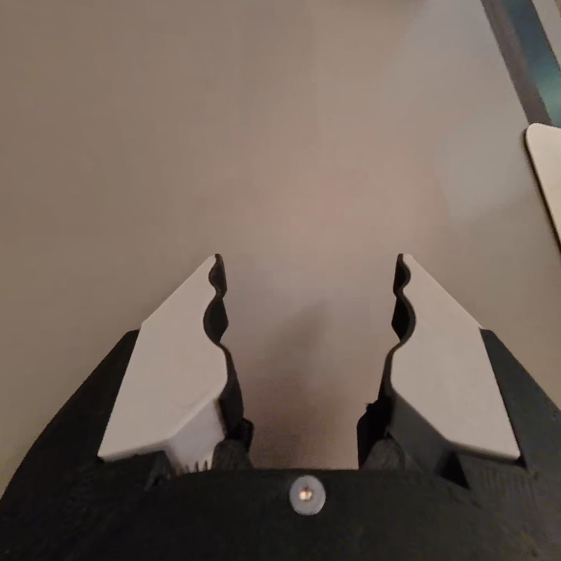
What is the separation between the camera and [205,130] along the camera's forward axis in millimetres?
183

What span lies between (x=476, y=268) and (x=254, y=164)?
0.182 m

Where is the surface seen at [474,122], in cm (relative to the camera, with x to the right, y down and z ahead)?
(18.1, -14.7, 26.9)

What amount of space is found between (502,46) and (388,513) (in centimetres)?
46.6

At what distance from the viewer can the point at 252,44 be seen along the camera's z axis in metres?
0.210

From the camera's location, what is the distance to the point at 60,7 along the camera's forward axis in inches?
6.89

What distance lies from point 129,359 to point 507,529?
0.084 meters

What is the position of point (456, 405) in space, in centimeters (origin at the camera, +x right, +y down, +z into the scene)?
(3.9, 2.8, 6.4)

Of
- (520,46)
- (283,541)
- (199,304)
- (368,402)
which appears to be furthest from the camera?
(520,46)

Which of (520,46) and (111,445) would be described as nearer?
(111,445)

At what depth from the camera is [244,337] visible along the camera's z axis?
0.160 metres

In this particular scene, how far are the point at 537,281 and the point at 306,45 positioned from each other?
266mm

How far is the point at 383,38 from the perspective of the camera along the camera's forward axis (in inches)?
10.09

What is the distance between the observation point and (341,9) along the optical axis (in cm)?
24.7

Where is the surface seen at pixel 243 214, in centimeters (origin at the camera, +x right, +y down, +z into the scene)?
(-2.0, -3.7, 17.7)

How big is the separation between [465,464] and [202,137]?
0.622 ft

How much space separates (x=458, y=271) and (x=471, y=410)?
0.602 feet

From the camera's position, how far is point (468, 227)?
232 mm

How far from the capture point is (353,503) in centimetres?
4.7

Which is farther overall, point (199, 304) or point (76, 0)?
point (76, 0)

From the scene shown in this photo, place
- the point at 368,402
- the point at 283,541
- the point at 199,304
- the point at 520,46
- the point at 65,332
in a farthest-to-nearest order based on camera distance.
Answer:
the point at 520,46 > the point at 368,402 > the point at 65,332 > the point at 199,304 > the point at 283,541

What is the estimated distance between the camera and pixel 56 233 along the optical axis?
0.148 meters

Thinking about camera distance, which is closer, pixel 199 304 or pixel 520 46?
pixel 199 304
